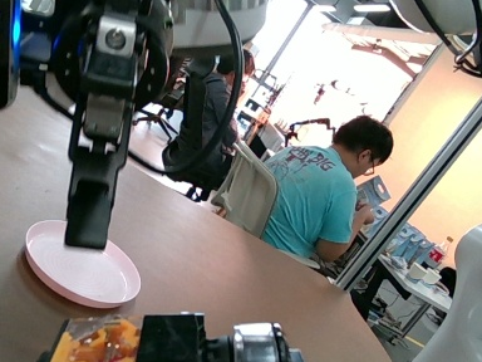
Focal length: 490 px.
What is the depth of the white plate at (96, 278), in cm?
73.5
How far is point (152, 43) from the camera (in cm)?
31.6
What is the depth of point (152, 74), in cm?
32.7
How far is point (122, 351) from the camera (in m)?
0.131
